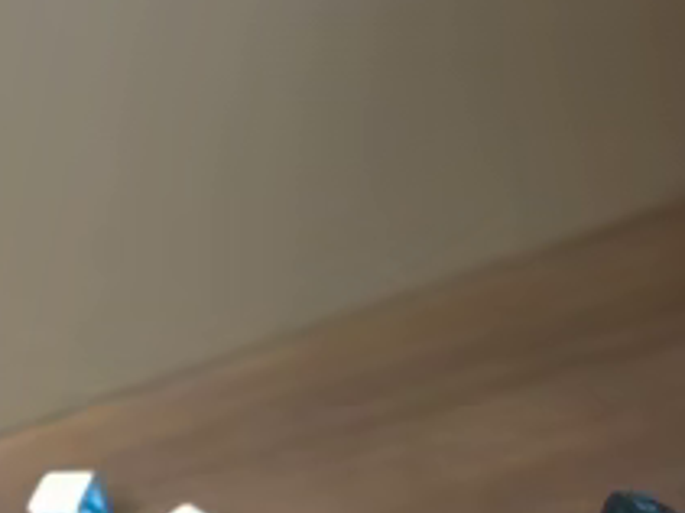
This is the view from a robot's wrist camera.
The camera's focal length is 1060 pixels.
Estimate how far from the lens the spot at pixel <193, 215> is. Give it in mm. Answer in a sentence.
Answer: The depth is 687mm.
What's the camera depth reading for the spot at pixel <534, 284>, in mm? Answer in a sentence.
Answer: The depth is 737mm.
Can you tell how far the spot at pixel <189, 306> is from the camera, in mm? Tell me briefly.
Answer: Somewhere near 714mm.
